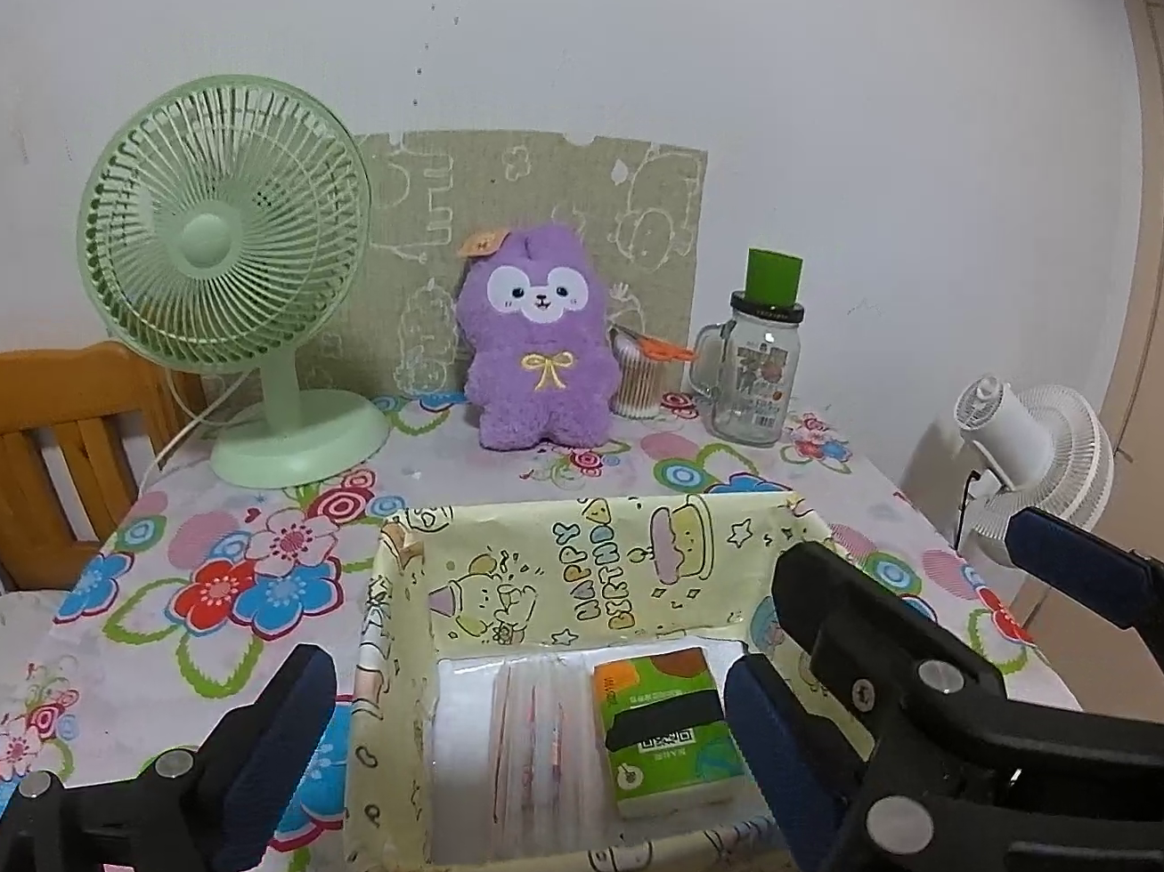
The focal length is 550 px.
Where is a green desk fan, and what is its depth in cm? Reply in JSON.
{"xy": [226, 205], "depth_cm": 26.4}
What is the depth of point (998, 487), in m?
0.56
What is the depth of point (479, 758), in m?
0.22
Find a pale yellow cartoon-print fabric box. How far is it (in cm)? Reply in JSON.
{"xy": [557, 574], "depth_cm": 24.2}
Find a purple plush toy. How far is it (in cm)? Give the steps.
Pixel: (543, 377)
Edges: (473, 347), (606, 331)
Size in pixels = √((606 - 473)² + (347 - 331)²) = 134 px
Real size ≈ 12.0 cm
Depth = focal length · real size / size in pixels = 550 · 12.0 / 134 = 49.3 cm
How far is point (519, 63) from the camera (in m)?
0.41
